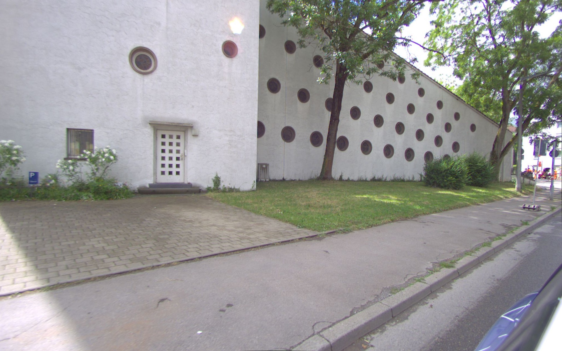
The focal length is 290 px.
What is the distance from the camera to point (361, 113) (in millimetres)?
20065

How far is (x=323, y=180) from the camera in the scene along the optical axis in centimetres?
1684

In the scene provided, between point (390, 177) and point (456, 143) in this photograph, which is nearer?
point (390, 177)

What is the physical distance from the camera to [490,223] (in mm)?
7838

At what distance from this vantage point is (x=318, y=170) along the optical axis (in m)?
19.0

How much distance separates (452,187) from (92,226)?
678 inches

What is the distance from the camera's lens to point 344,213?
315 inches

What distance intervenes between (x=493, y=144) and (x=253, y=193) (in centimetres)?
2457

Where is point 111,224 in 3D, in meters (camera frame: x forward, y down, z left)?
(5.92, 1.03, 3.37)

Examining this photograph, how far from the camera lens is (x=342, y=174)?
1969 cm

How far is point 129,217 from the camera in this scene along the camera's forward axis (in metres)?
6.68

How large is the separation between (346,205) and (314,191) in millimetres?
3090

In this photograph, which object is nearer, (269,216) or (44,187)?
(269,216)

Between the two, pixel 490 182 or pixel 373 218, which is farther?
pixel 490 182

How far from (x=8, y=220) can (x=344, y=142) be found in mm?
17520

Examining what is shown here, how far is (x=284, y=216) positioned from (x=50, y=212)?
18.2 ft

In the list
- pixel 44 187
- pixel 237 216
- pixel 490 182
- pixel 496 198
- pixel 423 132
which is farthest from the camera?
pixel 423 132

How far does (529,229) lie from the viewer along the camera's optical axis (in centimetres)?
766

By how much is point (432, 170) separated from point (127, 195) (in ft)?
52.3

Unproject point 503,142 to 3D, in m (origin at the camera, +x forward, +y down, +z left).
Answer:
(21.89, -2.11, -17.00)

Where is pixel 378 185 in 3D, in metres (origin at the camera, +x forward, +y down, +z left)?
(16.16, 0.69, -5.61)

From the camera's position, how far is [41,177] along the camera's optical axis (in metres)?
9.88

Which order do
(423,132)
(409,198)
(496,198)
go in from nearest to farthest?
(409,198) → (496,198) → (423,132)
